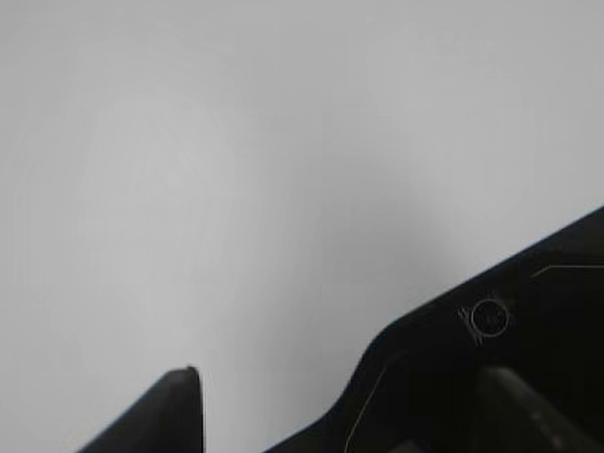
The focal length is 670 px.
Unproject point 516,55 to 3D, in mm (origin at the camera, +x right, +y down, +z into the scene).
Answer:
(111, -88, 346)

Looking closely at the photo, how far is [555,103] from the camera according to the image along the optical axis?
1.130ft

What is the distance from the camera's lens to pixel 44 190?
1.109 feet

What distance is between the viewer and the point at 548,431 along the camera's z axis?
0.092 metres

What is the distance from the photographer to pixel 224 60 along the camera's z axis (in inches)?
13.56

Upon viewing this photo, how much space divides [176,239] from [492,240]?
159 mm

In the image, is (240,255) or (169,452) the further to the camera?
(240,255)

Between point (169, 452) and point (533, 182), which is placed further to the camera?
point (533, 182)

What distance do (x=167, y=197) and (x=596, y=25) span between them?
238 millimetres

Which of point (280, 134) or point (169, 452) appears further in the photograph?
point (280, 134)

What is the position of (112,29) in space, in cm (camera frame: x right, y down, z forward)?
(-9.5, -9.9, 34.5)

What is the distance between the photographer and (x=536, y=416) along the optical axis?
0.096 metres

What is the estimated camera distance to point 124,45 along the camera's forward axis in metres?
0.345

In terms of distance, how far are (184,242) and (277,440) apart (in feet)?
0.353

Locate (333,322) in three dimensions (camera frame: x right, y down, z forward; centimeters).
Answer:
(1.6, 4.8, 33.3)

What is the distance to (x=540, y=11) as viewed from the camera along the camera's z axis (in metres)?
0.348

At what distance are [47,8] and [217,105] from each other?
0.098 metres

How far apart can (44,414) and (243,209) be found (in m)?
0.137

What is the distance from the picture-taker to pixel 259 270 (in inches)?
13.20

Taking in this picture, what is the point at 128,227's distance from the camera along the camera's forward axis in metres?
0.337
